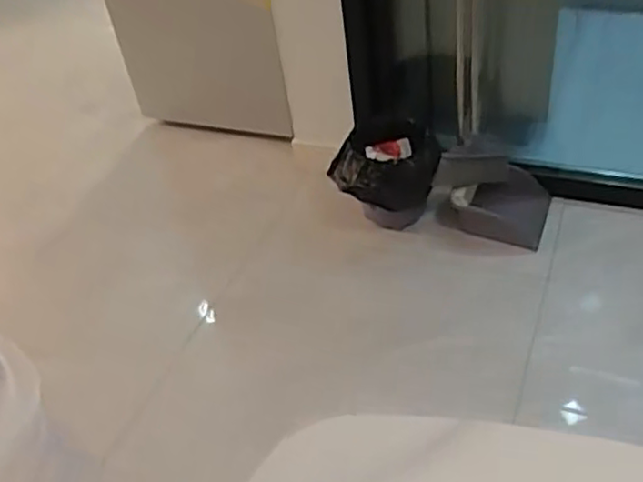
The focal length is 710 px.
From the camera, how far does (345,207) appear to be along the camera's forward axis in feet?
6.80

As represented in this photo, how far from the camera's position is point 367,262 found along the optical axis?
6.756ft

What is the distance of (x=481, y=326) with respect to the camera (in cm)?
186.4

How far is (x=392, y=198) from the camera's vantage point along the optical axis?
5.881ft

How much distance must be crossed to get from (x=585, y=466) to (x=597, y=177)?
63.64 inches

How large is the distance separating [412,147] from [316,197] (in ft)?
1.29

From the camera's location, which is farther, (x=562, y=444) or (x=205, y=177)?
(x=205, y=177)

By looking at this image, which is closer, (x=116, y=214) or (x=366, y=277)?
(x=366, y=277)

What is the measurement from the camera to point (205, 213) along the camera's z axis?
2.42 meters

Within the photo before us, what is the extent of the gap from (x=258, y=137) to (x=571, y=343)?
1.13 m

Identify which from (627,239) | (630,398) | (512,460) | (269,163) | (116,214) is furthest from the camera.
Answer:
(116,214)

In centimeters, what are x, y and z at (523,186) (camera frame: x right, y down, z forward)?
(59.3, -16.0, 203.1)

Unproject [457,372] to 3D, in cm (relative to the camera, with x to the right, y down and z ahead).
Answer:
(33.6, 32.6, 171.8)

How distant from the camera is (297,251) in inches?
88.62

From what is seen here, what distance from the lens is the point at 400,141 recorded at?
188.6cm

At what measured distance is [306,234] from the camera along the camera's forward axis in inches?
87.29

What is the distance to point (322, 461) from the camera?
0.56 metres

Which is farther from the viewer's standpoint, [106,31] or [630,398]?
[106,31]

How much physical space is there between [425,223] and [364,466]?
142.4 cm

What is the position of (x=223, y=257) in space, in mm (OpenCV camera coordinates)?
(-320, 56, 2377)

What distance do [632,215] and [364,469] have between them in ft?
5.37

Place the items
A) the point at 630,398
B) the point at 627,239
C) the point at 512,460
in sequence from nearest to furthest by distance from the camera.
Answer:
the point at 512,460 → the point at 630,398 → the point at 627,239

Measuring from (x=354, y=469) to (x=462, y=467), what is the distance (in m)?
0.09
